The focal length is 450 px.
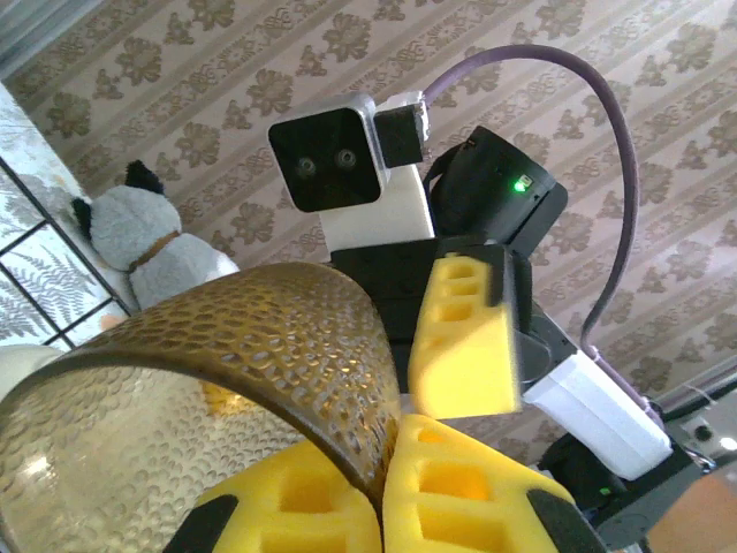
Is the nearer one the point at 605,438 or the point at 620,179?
the point at 605,438

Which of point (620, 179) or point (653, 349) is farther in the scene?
point (653, 349)

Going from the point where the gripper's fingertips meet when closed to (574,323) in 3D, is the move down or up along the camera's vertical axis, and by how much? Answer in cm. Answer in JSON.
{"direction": "down", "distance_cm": 4.0}

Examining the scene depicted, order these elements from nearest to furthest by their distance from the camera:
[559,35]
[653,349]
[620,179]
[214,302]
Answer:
[214,302]
[559,35]
[620,179]
[653,349]

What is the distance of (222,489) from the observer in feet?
0.22

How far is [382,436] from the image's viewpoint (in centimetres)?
7.9

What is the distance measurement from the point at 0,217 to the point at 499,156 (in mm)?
514

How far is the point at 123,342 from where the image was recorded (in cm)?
6.8

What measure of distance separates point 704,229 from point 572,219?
20.9 cm

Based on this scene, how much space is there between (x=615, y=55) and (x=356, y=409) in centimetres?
75.0

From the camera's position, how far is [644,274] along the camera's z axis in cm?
71.0

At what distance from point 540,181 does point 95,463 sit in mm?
232

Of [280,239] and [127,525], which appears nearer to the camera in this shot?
[127,525]

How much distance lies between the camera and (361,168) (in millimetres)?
182

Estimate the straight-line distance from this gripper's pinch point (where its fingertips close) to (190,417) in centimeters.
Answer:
4.6

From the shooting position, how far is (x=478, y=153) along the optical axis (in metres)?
0.24

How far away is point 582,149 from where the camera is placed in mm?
669

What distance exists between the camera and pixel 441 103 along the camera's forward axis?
657 mm

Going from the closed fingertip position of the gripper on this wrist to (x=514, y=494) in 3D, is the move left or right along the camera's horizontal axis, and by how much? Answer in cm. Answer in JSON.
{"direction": "right", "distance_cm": 1.8}

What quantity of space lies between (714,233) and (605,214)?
0.18 m

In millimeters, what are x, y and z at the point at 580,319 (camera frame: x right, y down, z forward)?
(339, 69, 726)

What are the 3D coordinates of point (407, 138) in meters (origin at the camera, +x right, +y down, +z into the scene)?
(0.014, -0.056, 0.180)

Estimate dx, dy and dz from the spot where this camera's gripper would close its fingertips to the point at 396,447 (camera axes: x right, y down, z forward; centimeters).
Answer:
(0.2, -0.5, -1.6)

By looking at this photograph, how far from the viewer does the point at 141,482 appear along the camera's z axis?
0.10 meters

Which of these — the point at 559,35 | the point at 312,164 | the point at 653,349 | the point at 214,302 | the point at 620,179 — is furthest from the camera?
the point at 653,349

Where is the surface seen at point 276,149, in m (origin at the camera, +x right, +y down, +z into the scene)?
(-0.039, -0.053, 0.184)

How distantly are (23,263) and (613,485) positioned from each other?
24.52 inches
